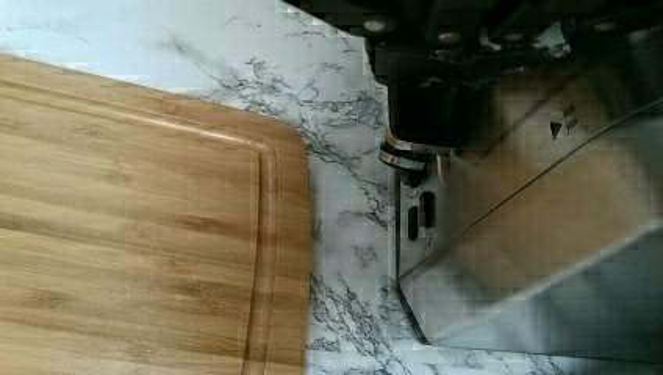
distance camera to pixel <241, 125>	0.254 meters
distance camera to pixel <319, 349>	0.230 meters
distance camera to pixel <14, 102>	0.229 meters
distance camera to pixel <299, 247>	0.232 meters
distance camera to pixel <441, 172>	0.199 meters
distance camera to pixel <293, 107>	0.291 meters
